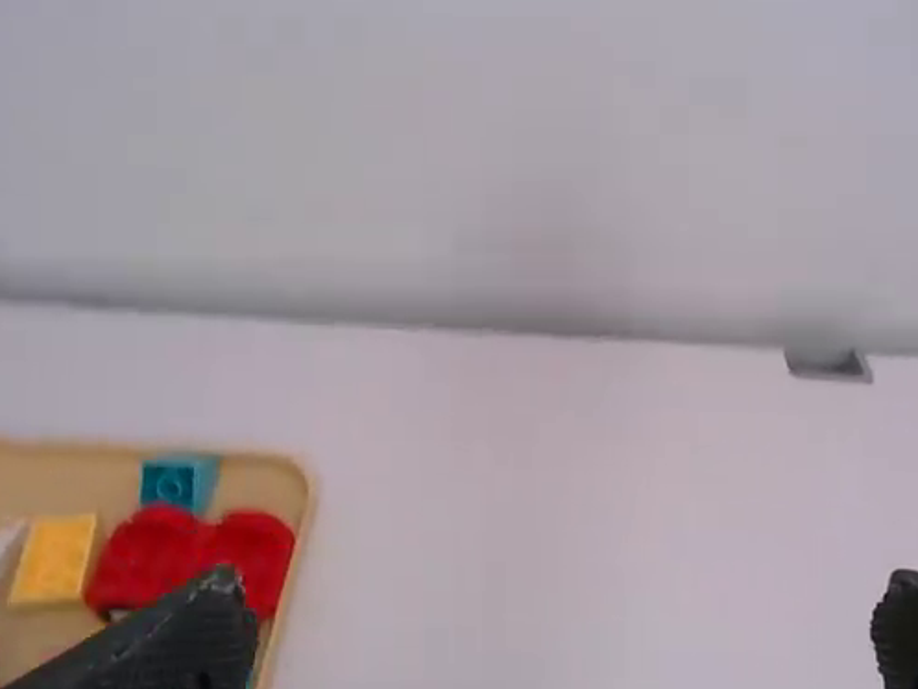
### From the camera's view, if the gripper moved a little rightward, would the space between it and the yellow block at pixel (x=54, y=560) get larger or smaller?
larger

### Scanning the camera image from right to left, does the teal block at pixel (x=176, y=483) show up later than the gripper?
yes

### To grab the teal block at pixel (x=176, y=483), should the gripper head right or left in the camera's view?
left

